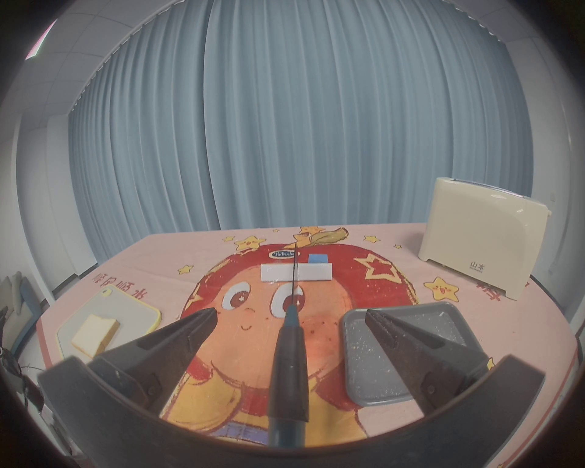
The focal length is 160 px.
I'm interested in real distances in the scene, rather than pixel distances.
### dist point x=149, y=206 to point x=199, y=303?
1440 mm.

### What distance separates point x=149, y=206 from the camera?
1080 mm.

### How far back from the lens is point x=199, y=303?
213 mm.

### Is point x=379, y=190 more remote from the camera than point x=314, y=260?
Yes.

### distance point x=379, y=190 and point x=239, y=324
965 mm.

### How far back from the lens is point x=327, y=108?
713 mm.

